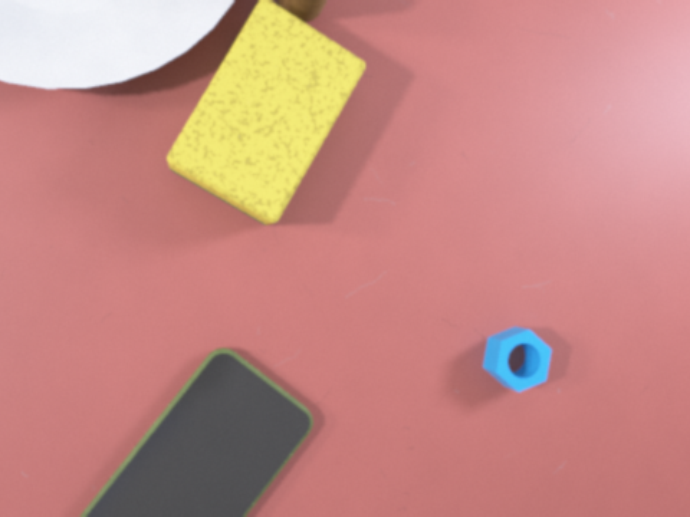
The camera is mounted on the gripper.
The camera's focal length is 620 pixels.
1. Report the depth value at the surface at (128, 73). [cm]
31.1 centimetres.
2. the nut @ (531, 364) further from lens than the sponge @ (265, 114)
Yes.
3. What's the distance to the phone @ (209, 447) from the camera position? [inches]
13.2 inches.
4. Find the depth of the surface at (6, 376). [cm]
31.8 centimetres.
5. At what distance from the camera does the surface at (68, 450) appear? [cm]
32.6 centimetres.
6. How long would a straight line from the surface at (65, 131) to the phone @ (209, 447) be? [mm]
188 millimetres.
